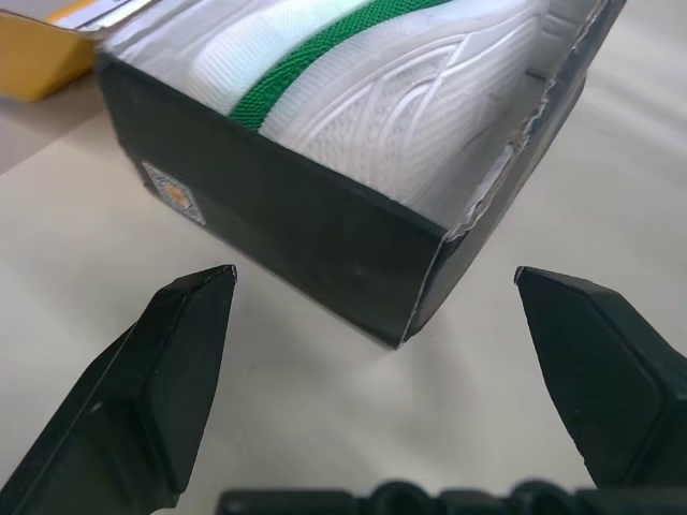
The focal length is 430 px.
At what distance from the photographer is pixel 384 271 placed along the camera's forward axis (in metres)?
0.115

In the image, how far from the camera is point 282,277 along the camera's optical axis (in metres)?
0.155

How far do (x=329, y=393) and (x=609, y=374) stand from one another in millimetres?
92

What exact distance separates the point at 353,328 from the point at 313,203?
0.061 metres

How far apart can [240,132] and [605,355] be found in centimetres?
9.2

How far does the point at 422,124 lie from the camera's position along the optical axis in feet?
0.428

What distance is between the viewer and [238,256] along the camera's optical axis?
16.8cm

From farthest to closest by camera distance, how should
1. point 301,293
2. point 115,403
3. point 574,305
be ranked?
point 301,293
point 574,305
point 115,403

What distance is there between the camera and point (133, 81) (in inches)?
4.66

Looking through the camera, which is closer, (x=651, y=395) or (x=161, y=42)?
(x=651, y=395)

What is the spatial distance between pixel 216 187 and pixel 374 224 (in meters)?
0.056

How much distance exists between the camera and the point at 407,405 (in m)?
0.141

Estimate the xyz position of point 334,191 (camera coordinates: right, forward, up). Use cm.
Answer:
(-0.2, 10.2, 1.6)

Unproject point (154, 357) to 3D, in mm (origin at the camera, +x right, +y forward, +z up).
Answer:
(-29, 64, -15)

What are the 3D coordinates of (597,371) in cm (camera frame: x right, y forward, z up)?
(4.4, 7.3, -2.0)

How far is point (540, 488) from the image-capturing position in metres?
0.054

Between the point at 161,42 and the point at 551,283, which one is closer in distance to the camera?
the point at 551,283

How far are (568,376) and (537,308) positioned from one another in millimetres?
18

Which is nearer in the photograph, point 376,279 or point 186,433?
point 186,433

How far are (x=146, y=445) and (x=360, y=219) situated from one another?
0.065 m

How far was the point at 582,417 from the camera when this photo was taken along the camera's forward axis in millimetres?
77

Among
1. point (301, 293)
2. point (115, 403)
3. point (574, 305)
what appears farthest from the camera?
point (301, 293)

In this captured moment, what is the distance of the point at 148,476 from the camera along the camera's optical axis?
0.066 metres
